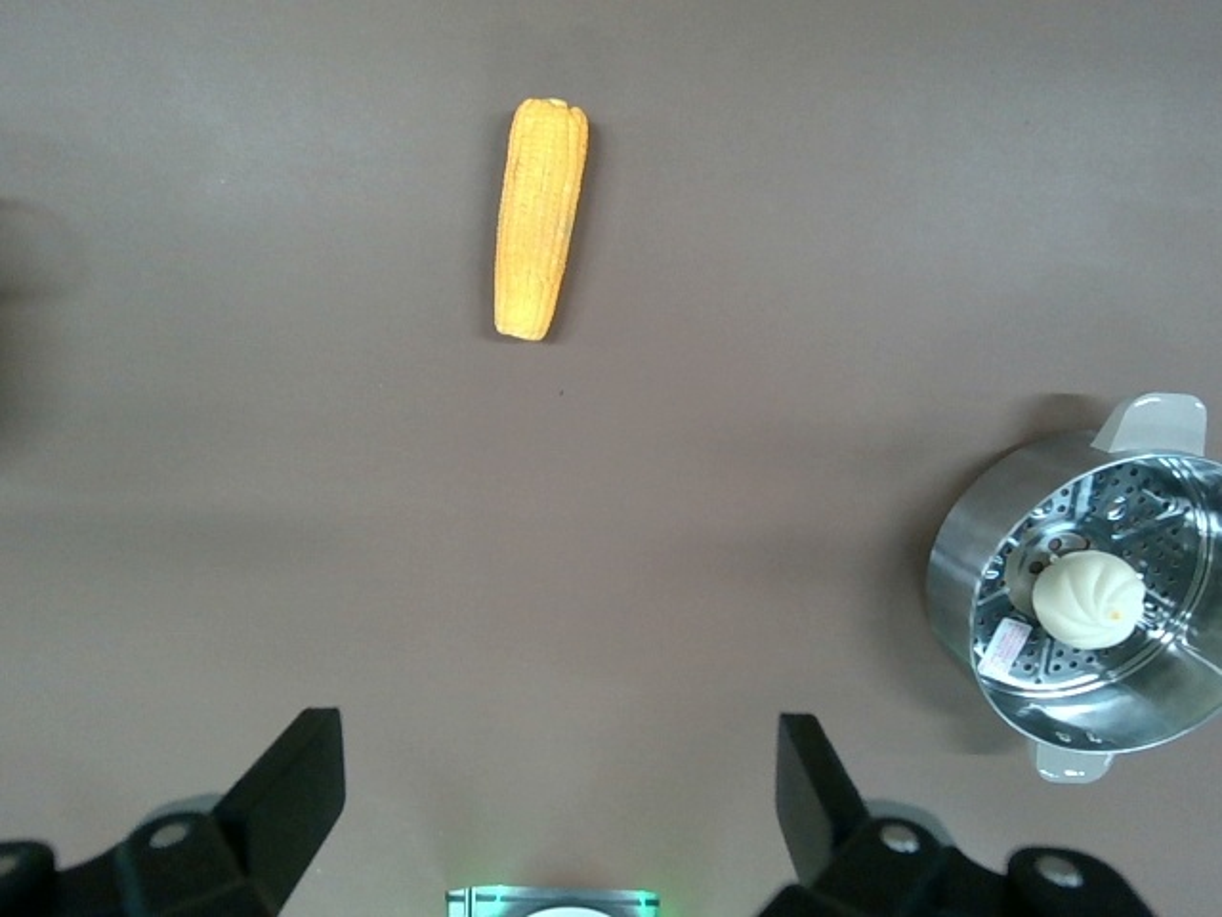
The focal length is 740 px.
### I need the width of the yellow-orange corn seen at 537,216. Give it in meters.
Maybe 0.049 m.

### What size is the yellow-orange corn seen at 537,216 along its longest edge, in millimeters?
close to 154 mm

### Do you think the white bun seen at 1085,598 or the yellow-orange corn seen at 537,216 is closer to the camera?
The yellow-orange corn sits closer.

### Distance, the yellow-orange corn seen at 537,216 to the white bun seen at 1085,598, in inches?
About 19.6 in, straight-line.

